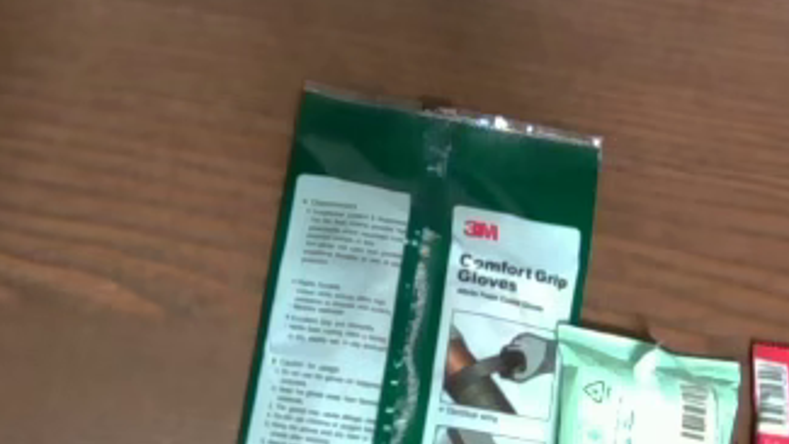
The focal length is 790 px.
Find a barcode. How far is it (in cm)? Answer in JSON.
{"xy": [775, 403], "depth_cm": 34.8}
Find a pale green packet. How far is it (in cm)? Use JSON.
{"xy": [646, 406], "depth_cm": 32.8}
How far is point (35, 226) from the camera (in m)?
0.334
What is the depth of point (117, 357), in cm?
32.6
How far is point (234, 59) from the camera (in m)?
0.362
